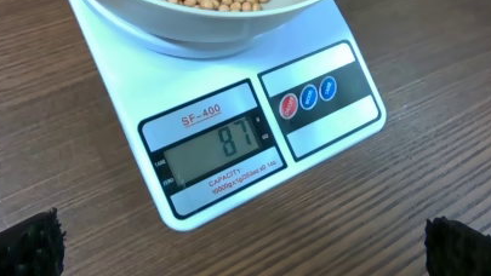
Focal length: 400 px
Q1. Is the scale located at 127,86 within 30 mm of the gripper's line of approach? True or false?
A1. false

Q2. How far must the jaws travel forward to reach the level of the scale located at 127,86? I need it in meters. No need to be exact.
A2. 0.12 m

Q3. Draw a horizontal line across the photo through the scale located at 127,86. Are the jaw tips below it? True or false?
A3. true

